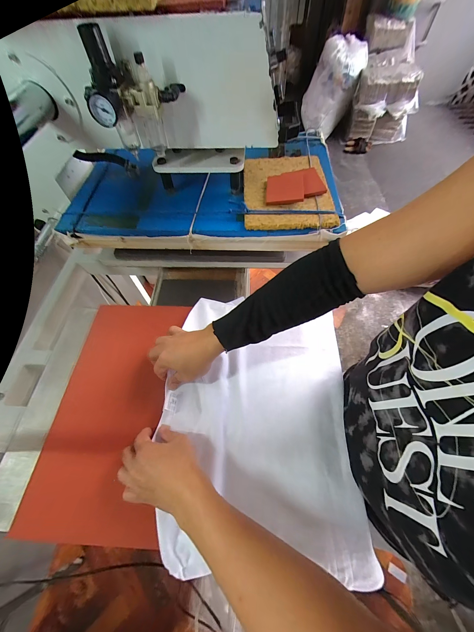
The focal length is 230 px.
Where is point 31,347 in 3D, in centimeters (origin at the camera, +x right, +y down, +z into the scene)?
(-54.4, 8.5, 62.0)

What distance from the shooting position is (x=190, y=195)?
1.675ft

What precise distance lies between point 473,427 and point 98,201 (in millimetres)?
689

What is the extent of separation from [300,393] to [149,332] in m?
0.317

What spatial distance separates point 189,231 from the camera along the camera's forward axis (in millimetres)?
476

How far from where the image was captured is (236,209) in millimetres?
482

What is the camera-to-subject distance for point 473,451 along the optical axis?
0.577 feet

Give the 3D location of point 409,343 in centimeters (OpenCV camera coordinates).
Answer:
(18.5, 2.9, 25.0)

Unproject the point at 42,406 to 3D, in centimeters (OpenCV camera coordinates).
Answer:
(-36.9, 17.2, 44.4)

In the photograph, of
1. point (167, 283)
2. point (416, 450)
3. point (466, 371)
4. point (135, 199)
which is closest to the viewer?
point (466, 371)

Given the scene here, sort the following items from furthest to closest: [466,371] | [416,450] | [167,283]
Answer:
[167,283]
[416,450]
[466,371]

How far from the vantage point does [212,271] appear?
0.695m

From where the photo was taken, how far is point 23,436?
1.359 ft

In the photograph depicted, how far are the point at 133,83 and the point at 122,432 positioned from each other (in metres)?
0.576

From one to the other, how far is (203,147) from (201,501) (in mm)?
572

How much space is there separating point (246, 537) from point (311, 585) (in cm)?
6.7

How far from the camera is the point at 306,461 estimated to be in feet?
1.222

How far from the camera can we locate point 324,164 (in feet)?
1.867

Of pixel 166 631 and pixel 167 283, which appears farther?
pixel 166 631

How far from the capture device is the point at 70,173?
56.3 cm

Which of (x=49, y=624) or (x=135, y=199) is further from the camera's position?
(x=49, y=624)

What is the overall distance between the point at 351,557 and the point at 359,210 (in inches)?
100.65

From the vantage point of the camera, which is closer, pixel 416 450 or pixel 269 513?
pixel 416 450
